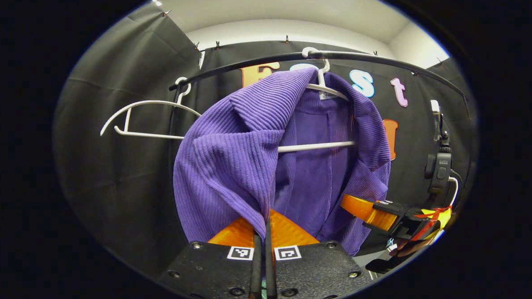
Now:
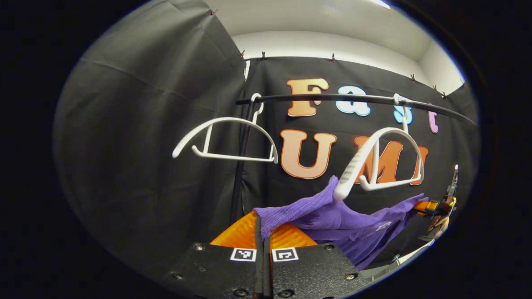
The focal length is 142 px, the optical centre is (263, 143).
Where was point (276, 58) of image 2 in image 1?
[229, 45]
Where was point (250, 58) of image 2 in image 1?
[205, 48]
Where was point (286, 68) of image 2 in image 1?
[239, 54]
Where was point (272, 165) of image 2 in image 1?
hidden
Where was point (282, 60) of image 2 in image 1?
[235, 47]
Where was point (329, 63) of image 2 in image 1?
[282, 44]
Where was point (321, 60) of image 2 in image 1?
[274, 42]
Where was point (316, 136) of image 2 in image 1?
hidden
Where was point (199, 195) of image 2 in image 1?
[157, 185]
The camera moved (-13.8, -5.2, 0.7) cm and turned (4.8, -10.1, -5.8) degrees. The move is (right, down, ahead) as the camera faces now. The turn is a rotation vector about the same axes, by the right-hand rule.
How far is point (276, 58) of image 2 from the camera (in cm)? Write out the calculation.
Match in image 1: (229, 45)
Lens distortion: too large to triangulate
Depth by eye ~ 104.0 cm
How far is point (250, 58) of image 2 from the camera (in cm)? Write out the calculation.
Match in image 1: (205, 48)
Lens distortion: too large to triangulate
Depth by eye ~ 114.0 cm
